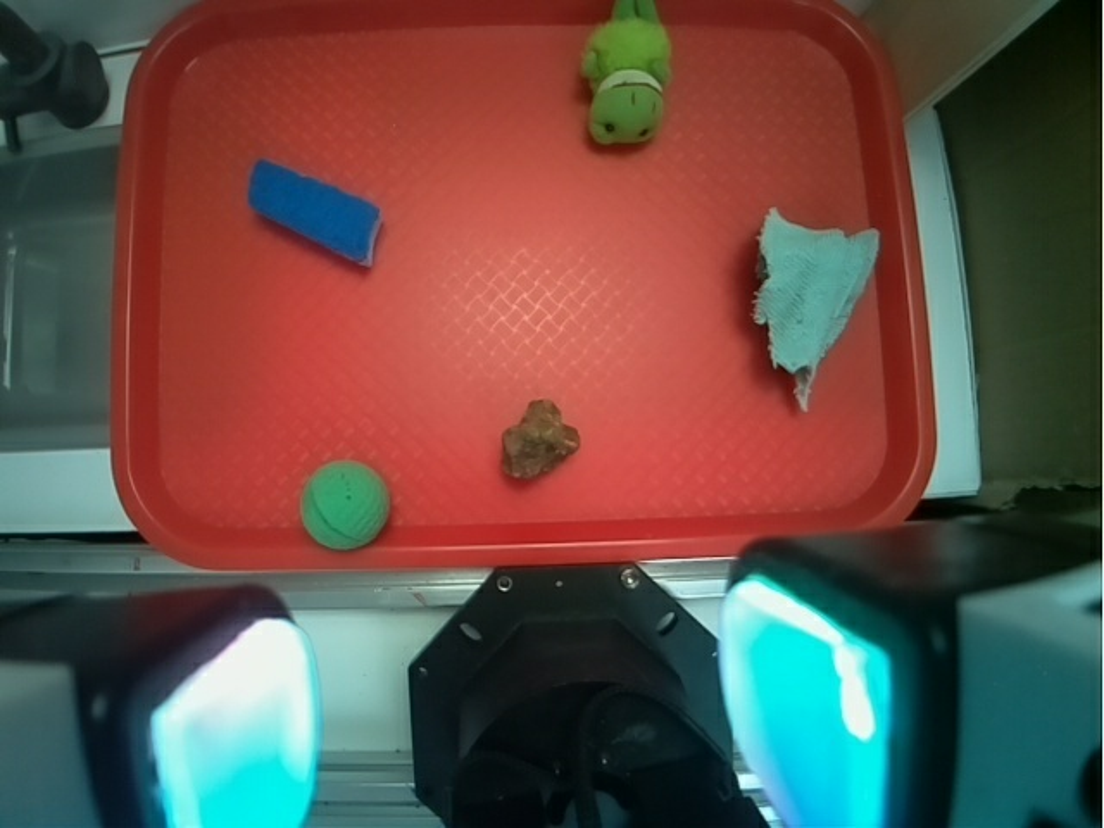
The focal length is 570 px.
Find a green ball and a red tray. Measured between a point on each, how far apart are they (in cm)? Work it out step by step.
Green ball: at (347, 504), depth ≈ 25.3 cm
Red tray: at (173, 518), depth ≈ 27.2 cm
Offset in the image plane ≈ 9.4 cm
Depth offset = 27.2 - 25.3 = 1.9 cm
Total distance = √(offset in the image plane² + depth offset²) = √(9.4² + 1.9²) = 9.6 cm
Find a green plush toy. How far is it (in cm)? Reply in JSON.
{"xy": [627, 80], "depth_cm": 26.1}
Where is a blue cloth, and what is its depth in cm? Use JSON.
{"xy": [809, 295], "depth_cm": 25.6}
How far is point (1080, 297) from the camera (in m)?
0.24
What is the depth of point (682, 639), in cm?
26.5
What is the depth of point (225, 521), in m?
0.28
